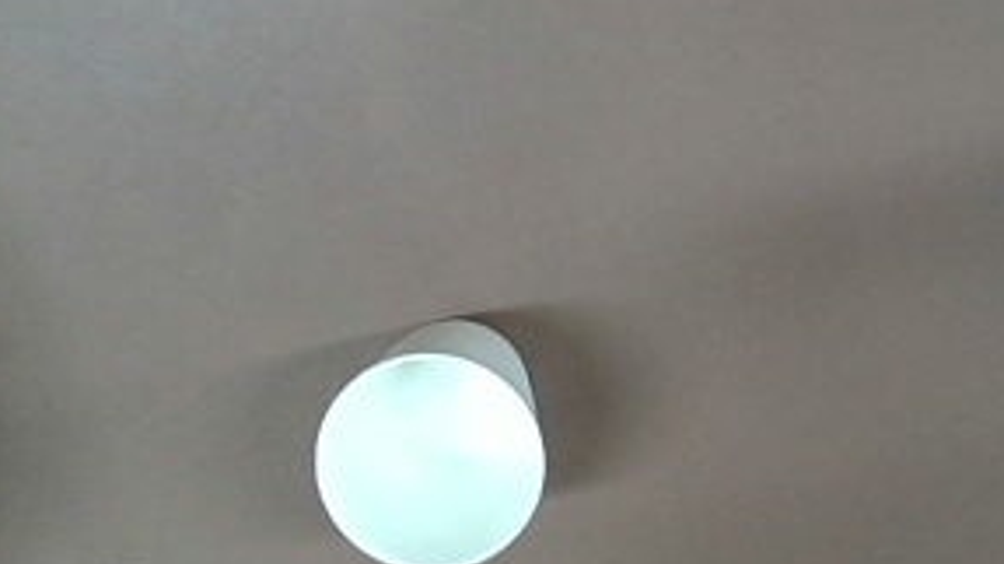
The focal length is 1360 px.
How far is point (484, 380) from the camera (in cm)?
46.3
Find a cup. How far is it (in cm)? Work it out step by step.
Pixel: (432, 457)
Edges: (317, 473), (540, 428)
Span in pixels = sqrt((540 - 317)**2 + (473 - 428)**2) = 227 px
Physical span ~ 7.7 cm
Distance from the camera = focal length * physical span / span in pixels = 1360 * 7.7 / 227 = 46.1 cm
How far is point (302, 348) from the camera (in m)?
0.534
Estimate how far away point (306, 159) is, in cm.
52.4
